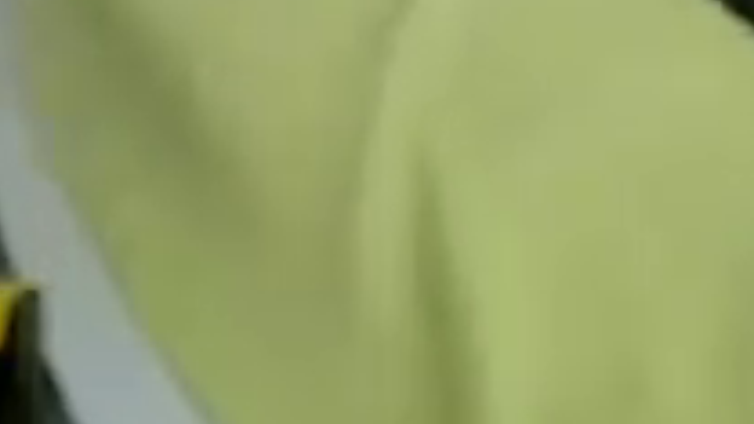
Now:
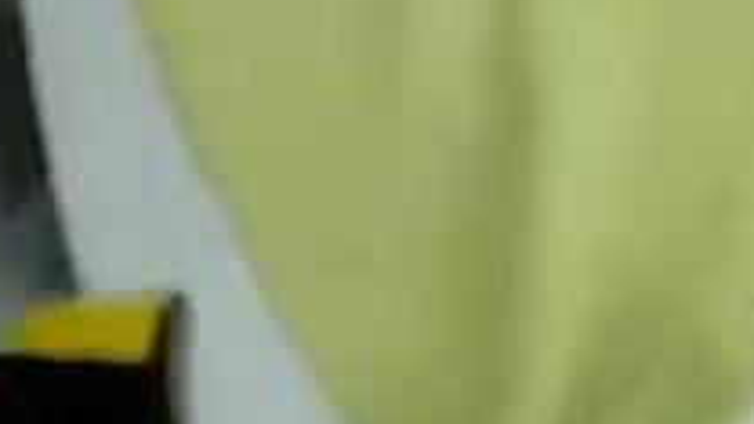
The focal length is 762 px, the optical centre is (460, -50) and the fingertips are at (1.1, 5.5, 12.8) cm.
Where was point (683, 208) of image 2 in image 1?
[602, 402]
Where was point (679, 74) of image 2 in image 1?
[582, 293]
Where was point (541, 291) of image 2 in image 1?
out of view
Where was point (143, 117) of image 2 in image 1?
[132, 358]
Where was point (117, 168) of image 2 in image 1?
[121, 409]
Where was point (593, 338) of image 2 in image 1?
out of view
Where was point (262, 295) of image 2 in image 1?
out of view
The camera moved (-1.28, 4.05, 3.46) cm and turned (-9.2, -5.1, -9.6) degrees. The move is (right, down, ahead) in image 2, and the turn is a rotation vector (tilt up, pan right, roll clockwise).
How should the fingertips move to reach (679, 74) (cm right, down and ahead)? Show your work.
Match in image 1: (582, 293)
Lens distortion: too large to triangulate
Depth: about 16.9 cm
Right of the camera: about 5.0 cm
Down from the camera: about 2.9 cm
From the fingertips = (right, down, depth) - fingertips = (5.0, 2.9, 16.9) - (1.1, 5.5, 12.8) = (3.9, -2.6, 4.1) cm
Between the fingers? no
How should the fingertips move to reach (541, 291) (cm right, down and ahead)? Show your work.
Match in image 1: out of view, so can't triangulate
Depth: about 13.7 cm
Right of the camera: about 1.6 cm
Down from the camera: about 6.6 cm
From the fingertips = (right, down, depth) - fingertips = (1.6, 6.6, 13.7) - (1.1, 5.5, 12.8) = (0.5, 1.1, 0.9) cm
Between the fingers? maybe
